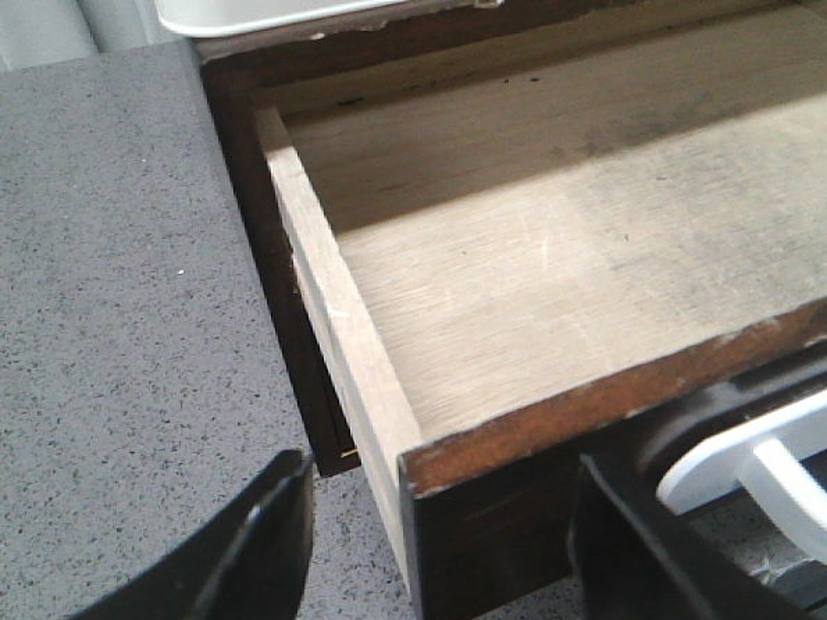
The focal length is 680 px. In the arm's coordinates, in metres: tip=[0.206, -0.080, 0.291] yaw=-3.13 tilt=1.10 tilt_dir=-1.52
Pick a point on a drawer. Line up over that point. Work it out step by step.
Drawer: pixel (558, 228)
Spot straight below the gripper: (443, 500)
Offset right in the picture ≈ 0.041 m
Offset up in the picture ≈ 0.144 m
Picture right, in the arm's axes = (cos(yaw), sin(yaw)) = (cos(-3.13), sin(-3.13)) = (-1.000, -0.012)
Picture up, in the arm's axes = (-sin(yaw), cos(yaw)) = (0.012, -1.000)
Move = offset right × picture right + offset up × picture up = 0.041 × (-1.000, -0.012) + 0.144 × (0.012, -1.000) = (-0.039, -0.144) m
Target = tip + move = (0.206, -0.080) + (-0.039, -0.144) = (0.167, -0.224) m
Length of the move = √((-0.039)² + (-0.144)²) = 0.149 m
Lined up already (within 0.02 m)? 0.149 ≥ 0.02, so no
